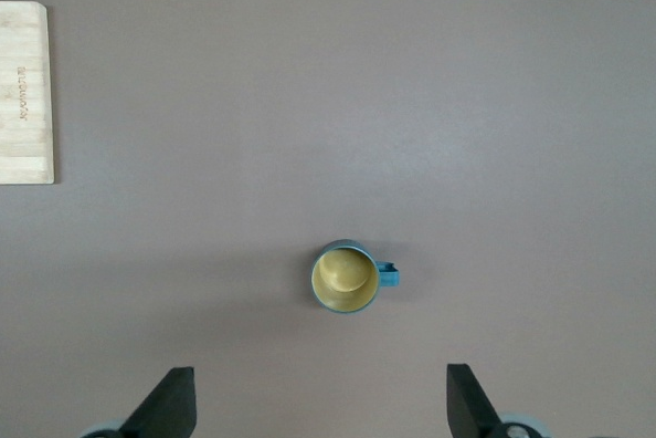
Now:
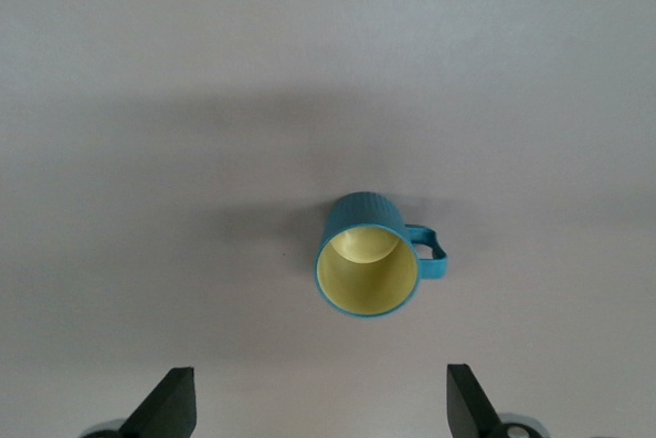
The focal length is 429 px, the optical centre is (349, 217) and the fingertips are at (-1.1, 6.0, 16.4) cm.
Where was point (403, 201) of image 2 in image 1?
[370, 245]
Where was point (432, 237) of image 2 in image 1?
[391, 266]
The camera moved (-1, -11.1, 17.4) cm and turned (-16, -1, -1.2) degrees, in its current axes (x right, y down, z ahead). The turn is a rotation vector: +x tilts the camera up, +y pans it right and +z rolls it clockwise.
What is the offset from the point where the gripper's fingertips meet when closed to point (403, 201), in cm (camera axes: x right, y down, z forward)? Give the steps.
Same point in image 1: (370, 245)
Lens distortion: small
Corrected for the turn = (370, 245) rotated by (16, 1, 1.2) degrees = (379, 124)
Disparity in y = 124 - 201 = -77 px
Pixels from centre = 124 - 217 = -93 px
Depth = (focal length * move down - pixels from centre * move ahead) / disparity = (429 * (-11.1) - (-93) * 17.4) / (-77) = (-4761.9 - (-1618.2)) / (-77) = -3143.7 / (-77) = 40.8 cm
Right of the camera = (x - centre x) * depth / focal length = (403 - 349) * 40.8 / 429 = 5.1 cm
Down from the camera = (y - centre y) * depth / focal length = (201 - 217) * 40.8 / 429 = -1.5 cm
From the fingertips = (right, down, depth) - fingertips = (5.1, -1.5, 40.8) - (-1.1, 6.0, 16.4) = (6.2, -7.5, 24.4) cm
If I closed now, would that point be between the fingertips? no
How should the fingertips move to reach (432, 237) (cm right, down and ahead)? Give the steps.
Same point in image 1: (391, 266)
Lens distortion: small
Corrected for the turn = (391, 266) rotated by (16, 1, 1.2) degrees = (399, 146)
Disparity in y = 146 - 237 = -91 px
Pixels from centre = 146 - 217 = -71 px
Depth = (focal length * move down - pixels from centre * move ahead) / disparity = (429 * (-11.1) - (-71) * 17.4) / (-91) = (-4761.9 - (-1235.4)) / (-91) = -3526.5 / (-91) = 38.8 cm
Right of the camera = (x - centre x) * depth / focal length = (432 - 349) * 38.8 / 429 = 7.5 cm
Down from the camera = (y - centre y) * depth / focal length = (237 - 217) * 38.8 / 429 = 1.8 cm
From the fingertips = (right, down, depth) - fingertips = (7.5, 1.8, 38.8) - (-1.1, 6.0, 16.4) = (8.6, -4.2, 22.4) cm
If I closed now, would that point be between the fingertips? no
